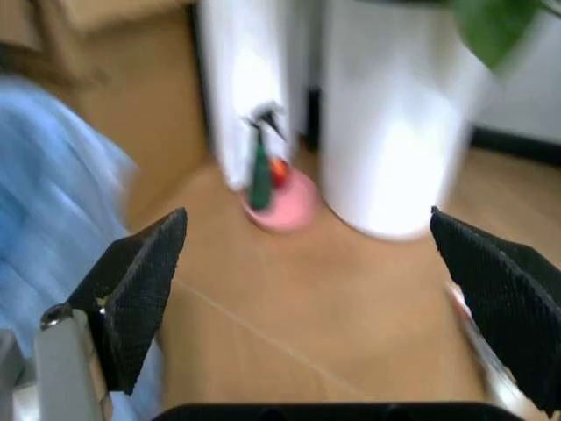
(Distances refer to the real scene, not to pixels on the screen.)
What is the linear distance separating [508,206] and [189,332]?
0.87 meters

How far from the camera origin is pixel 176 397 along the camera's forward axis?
0.51 m

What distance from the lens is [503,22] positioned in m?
0.39

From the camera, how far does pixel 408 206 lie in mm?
678

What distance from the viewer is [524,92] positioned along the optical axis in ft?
2.81

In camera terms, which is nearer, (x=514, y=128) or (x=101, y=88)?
(x=101, y=88)

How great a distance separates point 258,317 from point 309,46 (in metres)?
0.81

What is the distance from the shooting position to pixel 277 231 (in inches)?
29.69

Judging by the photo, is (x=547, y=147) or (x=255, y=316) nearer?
(x=255, y=316)

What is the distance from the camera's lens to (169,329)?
1.928 ft

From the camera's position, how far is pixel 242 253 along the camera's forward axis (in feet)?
2.33

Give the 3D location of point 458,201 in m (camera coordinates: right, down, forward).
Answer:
(0.516, -0.027, 0.798)

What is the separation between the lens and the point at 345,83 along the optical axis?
0.62 metres

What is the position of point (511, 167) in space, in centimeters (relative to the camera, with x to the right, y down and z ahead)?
(74.1, -11.1, 88.4)

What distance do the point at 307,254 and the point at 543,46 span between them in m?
0.82

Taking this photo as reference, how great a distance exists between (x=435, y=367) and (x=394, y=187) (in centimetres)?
29.3

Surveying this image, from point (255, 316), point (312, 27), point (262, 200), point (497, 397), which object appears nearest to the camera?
point (497, 397)

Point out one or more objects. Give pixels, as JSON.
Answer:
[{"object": "blue bag", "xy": [53, 202]}]
